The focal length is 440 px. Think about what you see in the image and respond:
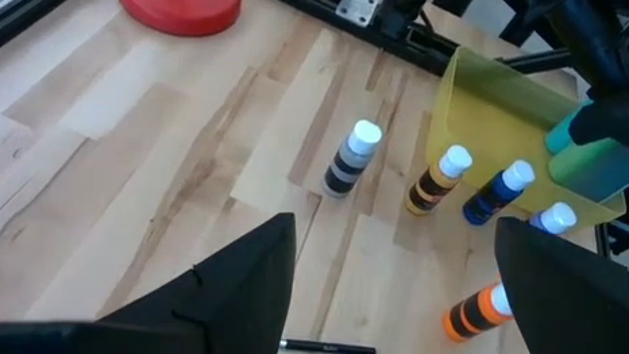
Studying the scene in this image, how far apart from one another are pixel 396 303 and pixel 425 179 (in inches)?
5.14

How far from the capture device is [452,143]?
0.488 metres

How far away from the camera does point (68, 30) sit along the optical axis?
49.8 cm

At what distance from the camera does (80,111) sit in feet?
1.479

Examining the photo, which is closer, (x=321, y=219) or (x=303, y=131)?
(x=321, y=219)

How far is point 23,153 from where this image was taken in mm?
414

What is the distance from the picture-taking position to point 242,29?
0.576m

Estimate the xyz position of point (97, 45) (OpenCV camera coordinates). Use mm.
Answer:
(-238, -146, 499)

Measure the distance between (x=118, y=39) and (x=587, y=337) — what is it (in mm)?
548

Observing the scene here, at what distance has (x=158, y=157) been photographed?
1.467 feet

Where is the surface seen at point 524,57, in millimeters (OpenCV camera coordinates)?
(299, -170, 588)

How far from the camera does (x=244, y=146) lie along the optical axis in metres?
0.481

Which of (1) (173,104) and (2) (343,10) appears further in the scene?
(2) (343,10)

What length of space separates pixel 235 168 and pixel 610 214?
44.4 cm

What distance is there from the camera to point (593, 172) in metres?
0.506

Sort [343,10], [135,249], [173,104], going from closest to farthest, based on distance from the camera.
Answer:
[135,249] < [173,104] < [343,10]

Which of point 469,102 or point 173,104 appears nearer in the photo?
point 173,104

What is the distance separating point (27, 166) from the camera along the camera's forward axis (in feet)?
1.340

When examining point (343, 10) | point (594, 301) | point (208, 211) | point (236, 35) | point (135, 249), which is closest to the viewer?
point (594, 301)

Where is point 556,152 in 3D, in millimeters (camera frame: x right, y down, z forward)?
(351, -36, 600)

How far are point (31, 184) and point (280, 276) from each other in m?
0.389

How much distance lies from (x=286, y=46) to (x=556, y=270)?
21.50 inches

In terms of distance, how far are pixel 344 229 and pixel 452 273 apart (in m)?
0.128
